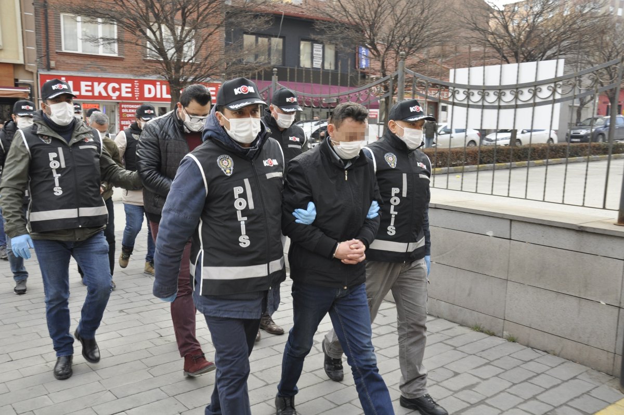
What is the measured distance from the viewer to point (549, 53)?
19.5m

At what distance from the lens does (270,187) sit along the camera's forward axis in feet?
9.98

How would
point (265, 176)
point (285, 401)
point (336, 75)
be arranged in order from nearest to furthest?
1. point (265, 176)
2. point (285, 401)
3. point (336, 75)

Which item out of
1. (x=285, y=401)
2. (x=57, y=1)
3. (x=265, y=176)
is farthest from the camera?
(x=57, y=1)

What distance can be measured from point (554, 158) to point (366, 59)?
2025 cm

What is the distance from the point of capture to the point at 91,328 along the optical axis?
4.38 m

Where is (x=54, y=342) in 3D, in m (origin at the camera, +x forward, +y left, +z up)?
(4.25, 1.99, -1.05)

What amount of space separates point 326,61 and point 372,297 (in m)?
28.1

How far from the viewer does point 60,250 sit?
4.22 m

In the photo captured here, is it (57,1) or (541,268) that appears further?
(57,1)

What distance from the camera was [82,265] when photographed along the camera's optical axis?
4.28 m

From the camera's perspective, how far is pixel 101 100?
74.9ft

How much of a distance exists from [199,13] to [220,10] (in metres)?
0.67

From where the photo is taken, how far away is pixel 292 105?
518 centimetres

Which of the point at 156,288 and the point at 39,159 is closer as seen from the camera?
the point at 156,288

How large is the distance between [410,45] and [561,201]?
15.4 m

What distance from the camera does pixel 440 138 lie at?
19.5 ft

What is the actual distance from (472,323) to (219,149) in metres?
3.36

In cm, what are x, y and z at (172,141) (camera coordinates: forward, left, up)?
(437, 111, 53)

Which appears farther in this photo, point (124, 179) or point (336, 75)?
point (336, 75)

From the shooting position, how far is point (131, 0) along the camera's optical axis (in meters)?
15.4

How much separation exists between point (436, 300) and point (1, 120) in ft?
61.1

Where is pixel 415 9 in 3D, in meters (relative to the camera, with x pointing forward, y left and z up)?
(19.27, -3.63, 6.96)
